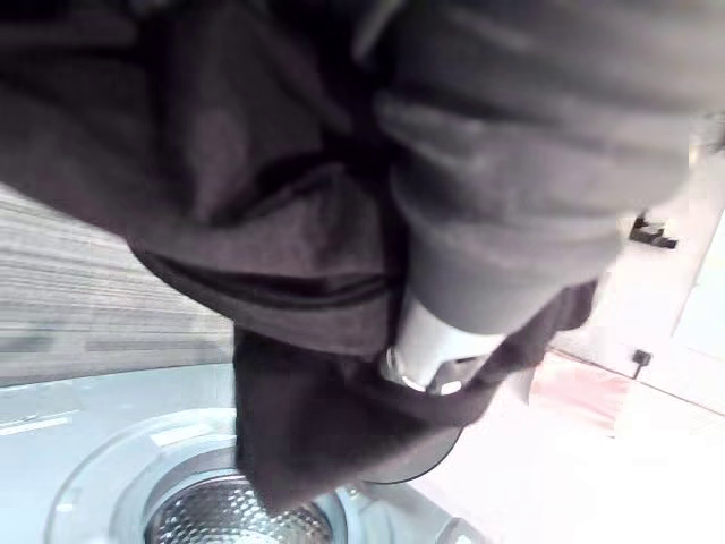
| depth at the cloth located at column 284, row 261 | 0.068 m |
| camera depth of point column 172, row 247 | 0.064 m |
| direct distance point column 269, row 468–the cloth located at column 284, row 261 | 0.071 m |
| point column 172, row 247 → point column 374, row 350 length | 0.050 m |
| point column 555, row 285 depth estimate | 0.057 m |
